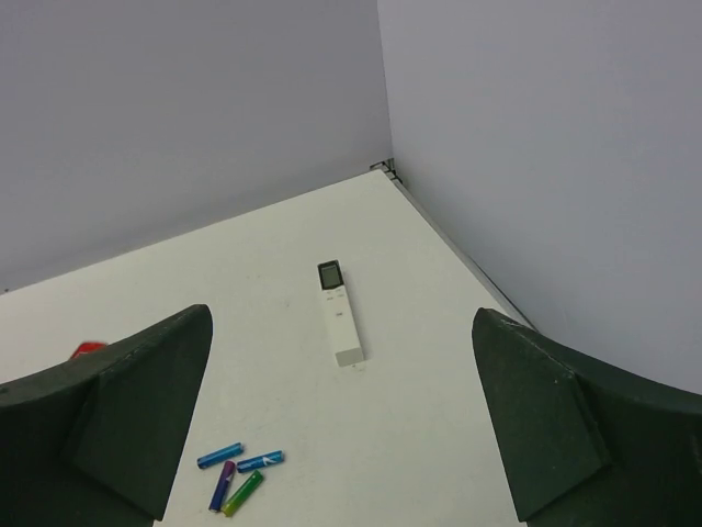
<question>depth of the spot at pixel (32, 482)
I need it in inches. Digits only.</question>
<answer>2.6</answer>
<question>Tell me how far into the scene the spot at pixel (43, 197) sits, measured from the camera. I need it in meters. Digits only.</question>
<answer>0.649</answer>
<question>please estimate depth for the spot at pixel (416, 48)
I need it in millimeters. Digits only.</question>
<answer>563</answer>
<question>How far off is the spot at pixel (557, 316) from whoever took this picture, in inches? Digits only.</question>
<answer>18.1</answer>
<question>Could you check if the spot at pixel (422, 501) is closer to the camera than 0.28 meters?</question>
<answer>No</answer>
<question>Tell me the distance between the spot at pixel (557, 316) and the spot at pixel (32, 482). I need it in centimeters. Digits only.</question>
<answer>47.9</answer>
